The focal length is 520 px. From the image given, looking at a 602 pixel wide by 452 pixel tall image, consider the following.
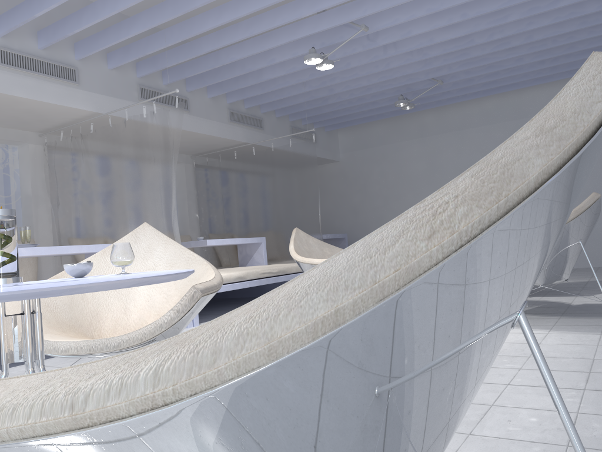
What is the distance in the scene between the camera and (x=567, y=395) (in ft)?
5.74

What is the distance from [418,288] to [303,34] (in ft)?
15.2

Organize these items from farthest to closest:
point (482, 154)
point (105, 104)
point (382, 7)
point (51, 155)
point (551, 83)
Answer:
point (482, 154) → point (551, 83) → point (51, 155) → point (105, 104) → point (382, 7)

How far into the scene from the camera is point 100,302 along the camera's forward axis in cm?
233

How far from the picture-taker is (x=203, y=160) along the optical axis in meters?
7.53

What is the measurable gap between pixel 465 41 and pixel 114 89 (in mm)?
3530

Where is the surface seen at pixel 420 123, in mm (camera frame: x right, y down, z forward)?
(1867, -1609, 8176)

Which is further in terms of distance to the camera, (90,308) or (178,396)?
(90,308)

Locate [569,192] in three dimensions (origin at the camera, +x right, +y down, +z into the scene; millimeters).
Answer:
(264, -33, 512)

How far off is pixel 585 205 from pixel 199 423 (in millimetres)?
3275

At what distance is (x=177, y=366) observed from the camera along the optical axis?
0.35 m

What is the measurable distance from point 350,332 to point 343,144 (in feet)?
28.5

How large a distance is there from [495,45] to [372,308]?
579cm

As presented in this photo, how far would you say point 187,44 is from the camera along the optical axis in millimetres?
4957

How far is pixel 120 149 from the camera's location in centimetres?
482

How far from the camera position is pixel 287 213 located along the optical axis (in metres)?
6.45

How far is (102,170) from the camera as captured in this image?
190 inches

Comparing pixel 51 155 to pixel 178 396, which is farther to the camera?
pixel 51 155

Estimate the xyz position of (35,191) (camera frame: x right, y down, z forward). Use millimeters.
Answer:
(-2730, -354, 5362)

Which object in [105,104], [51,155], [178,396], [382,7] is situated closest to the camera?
[178,396]

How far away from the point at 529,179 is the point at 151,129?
445 centimetres

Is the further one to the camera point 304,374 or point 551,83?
point 551,83

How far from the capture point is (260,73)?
5.80m
